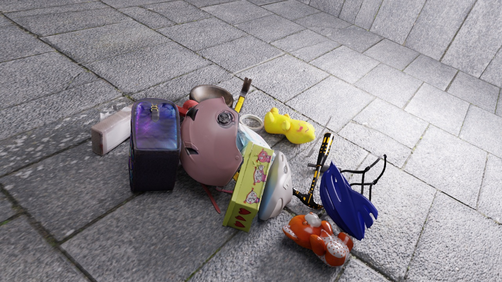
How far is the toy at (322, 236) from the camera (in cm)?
93.1
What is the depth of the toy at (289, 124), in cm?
130.6
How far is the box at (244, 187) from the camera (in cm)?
98.0
